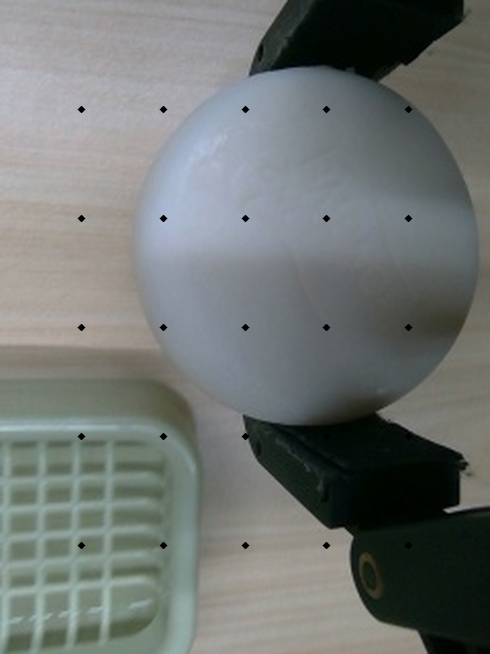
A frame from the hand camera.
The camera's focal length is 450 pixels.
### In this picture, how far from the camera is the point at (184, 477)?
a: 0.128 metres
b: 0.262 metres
a

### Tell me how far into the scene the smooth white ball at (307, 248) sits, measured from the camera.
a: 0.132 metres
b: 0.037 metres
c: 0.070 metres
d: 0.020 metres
c

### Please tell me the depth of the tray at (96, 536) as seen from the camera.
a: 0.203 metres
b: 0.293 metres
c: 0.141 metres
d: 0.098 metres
c

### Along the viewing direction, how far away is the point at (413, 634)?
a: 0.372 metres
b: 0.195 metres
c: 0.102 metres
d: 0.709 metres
b

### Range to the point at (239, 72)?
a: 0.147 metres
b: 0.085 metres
a

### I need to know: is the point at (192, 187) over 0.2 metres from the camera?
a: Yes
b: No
b

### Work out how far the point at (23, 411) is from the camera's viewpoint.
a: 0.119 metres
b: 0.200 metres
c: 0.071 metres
a

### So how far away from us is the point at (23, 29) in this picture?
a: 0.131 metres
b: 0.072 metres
a

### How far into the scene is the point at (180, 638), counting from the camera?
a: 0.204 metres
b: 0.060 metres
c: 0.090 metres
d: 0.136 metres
d

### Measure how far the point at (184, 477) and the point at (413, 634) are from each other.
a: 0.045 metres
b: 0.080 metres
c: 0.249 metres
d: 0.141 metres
d

